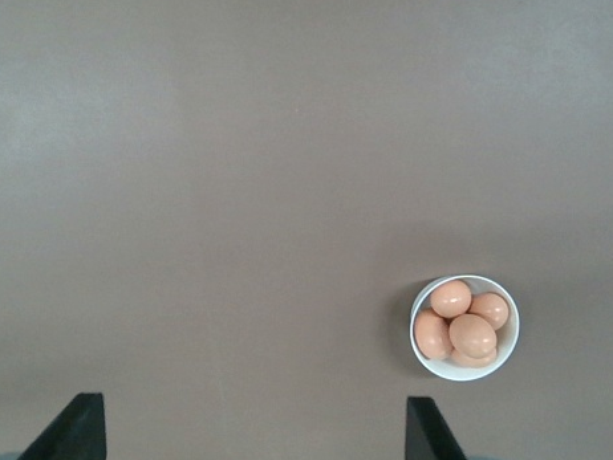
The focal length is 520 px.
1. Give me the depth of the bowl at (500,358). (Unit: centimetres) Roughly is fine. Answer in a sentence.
From where the picture was taken, the bowl at (500,358) is about 57 cm away.
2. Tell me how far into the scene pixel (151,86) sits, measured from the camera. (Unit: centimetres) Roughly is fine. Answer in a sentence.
The distance from the camera to pixel (151,86) is 55 cm.
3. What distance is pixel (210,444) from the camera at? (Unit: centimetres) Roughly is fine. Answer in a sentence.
Pixel (210,444) sits 61 cm from the camera.
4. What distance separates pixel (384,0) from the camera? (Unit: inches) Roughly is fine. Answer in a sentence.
The depth of pixel (384,0) is 21 in.
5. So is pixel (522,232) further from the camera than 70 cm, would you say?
no
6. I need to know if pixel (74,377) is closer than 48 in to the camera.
yes
